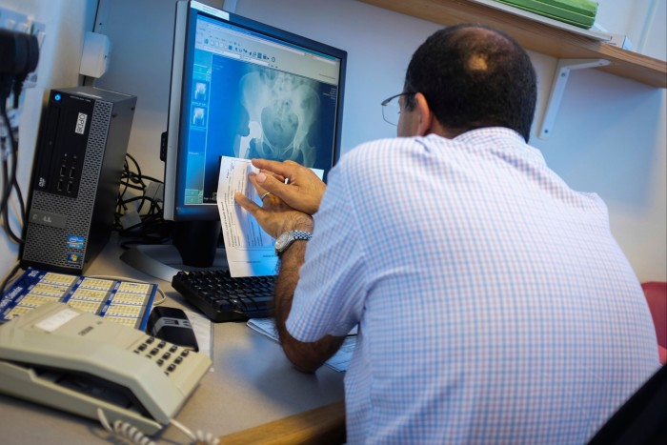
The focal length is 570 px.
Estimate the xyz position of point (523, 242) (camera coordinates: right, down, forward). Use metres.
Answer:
(0.22, 0.02, 0.65)

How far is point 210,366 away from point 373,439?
0.23 m

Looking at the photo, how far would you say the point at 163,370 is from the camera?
2.09 feet

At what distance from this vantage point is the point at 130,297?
2.85 feet

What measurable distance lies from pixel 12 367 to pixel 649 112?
6.60ft

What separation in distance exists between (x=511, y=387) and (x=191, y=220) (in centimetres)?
69

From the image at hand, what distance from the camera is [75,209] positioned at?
3.07ft

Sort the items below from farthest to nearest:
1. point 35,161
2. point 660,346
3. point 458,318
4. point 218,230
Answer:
1. point 660,346
2. point 218,230
3. point 35,161
4. point 458,318

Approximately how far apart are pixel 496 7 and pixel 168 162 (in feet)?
2.73

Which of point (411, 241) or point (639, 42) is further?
point (639, 42)

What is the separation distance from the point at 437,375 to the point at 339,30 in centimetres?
114

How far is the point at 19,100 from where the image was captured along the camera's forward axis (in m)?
0.78

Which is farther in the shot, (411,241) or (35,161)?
(35,161)

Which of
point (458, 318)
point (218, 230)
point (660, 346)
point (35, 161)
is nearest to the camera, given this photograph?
point (458, 318)

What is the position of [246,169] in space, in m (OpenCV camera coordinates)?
(-0.17, -0.10, 1.12)

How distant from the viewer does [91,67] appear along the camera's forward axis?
3.92ft

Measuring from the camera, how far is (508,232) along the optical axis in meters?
0.64

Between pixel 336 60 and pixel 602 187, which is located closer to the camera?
pixel 336 60

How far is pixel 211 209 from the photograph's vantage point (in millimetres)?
1105

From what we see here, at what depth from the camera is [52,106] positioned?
2.99 feet

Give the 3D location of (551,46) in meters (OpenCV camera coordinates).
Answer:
(0.61, -0.50, 1.60)

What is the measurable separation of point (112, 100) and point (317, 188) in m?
0.39

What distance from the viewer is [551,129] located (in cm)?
185
